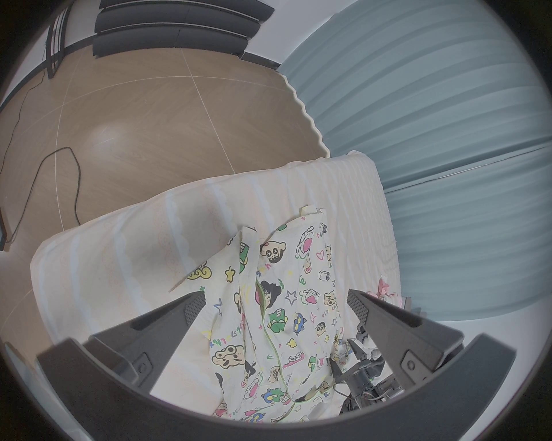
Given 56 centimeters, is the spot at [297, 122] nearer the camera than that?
no
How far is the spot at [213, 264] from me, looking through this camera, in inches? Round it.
Approximately 8 inches.
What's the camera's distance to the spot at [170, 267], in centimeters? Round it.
16 centimeters or so.
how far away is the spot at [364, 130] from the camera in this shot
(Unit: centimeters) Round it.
104 centimeters from the camera.
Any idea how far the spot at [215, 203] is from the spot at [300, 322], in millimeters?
I get 283 millimeters.
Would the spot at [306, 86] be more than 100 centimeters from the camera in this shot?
yes
